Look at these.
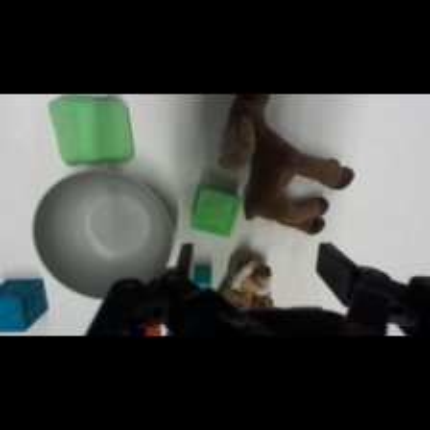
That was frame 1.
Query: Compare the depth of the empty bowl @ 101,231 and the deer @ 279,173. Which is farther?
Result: The empty bowl
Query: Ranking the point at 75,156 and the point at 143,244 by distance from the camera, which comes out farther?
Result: The point at 143,244
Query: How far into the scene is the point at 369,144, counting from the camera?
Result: 33.8 centimeters
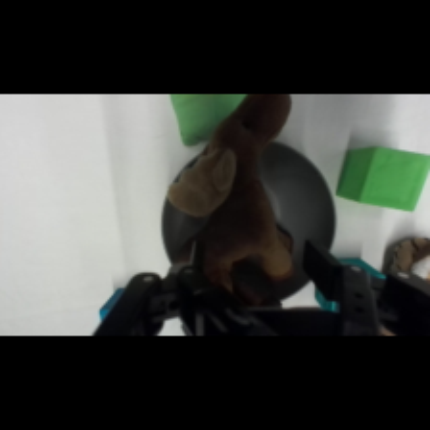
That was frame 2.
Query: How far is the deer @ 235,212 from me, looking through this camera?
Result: 20.3 centimeters
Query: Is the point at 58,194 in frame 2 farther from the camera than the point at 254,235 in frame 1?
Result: Nope
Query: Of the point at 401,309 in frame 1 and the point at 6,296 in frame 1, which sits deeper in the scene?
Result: The point at 6,296 in frame 1
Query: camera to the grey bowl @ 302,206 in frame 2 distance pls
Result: 27.1 centimeters
